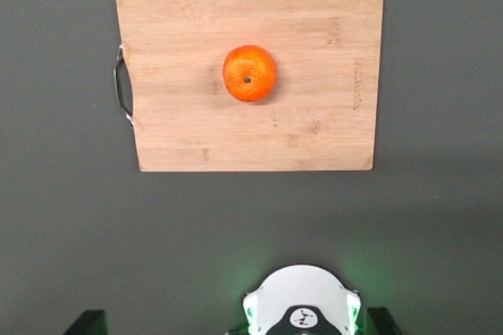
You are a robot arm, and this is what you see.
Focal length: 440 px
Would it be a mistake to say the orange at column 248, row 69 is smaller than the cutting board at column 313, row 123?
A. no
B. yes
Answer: A
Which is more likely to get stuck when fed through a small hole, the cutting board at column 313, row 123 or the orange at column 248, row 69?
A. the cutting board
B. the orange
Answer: A
